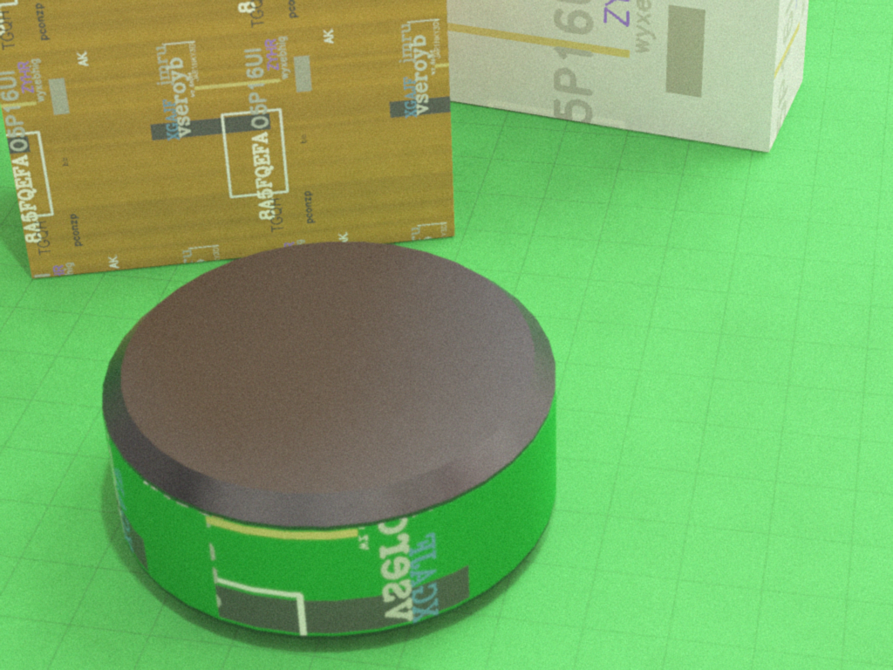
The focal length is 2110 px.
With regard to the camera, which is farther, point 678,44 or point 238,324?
point 678,44

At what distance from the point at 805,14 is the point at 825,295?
0.301ft

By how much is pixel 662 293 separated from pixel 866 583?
98 mm

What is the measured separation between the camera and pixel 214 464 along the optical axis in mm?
369

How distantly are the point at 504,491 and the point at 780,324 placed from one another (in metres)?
0.105

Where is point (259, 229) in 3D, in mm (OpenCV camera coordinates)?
(-42, -24, 477)

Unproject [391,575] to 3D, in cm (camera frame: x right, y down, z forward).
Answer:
(-1.0, 4.2, 37.0)

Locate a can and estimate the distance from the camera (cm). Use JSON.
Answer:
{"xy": [332, 439], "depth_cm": 37.3}

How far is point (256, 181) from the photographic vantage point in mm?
469

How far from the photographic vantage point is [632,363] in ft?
1.463

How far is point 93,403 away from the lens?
441 mm

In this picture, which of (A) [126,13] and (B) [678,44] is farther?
(B) [678,44]

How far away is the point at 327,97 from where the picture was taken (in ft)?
1.506

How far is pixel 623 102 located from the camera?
51.6cm

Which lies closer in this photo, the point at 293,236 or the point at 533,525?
the point at 533,525

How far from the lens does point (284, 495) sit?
0.362 meters

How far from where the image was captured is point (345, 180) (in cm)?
47.2

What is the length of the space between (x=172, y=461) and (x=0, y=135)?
185 millimetres
